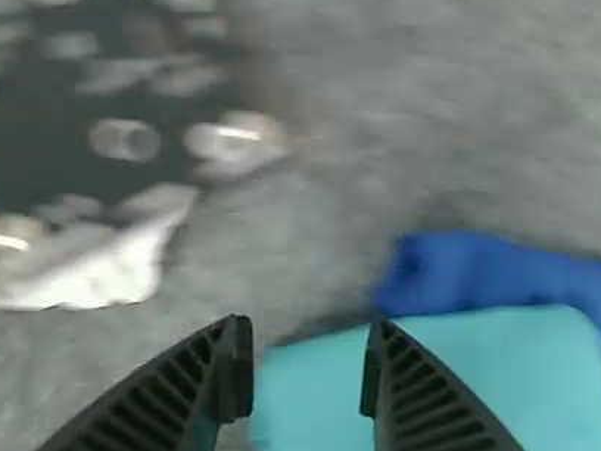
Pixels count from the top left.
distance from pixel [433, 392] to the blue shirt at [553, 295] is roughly one hundred seventy-six millimetres
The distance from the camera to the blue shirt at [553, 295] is two hundred sixty-six millimetres.
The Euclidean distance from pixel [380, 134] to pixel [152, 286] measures one hundred eleven millimetres.
